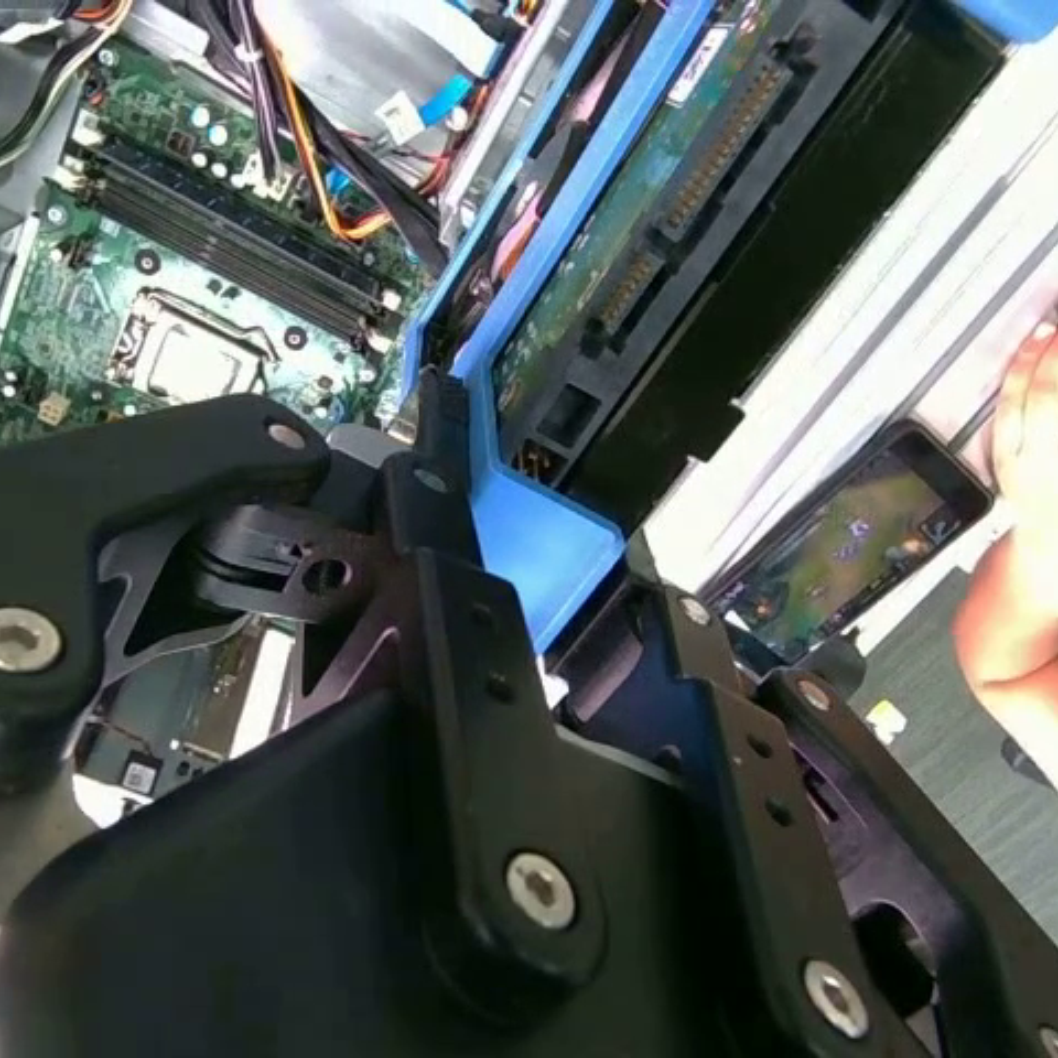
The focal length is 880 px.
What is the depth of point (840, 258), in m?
0.11
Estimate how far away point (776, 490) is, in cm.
47.9
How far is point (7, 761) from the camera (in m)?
0.06
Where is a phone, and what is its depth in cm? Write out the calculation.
Position in the image: (902, 501)
Opposite edges: (752, 634), (951, 457)
Size in pixels = √((951 − 752)² + (634 − 457)²) = 266 px
Actual size ≈ 14.5 cm
Distance from the camera = focal length × actual size ÷ size in pixels = 880 × 14.5 ÷ 266 = 48.0 cm
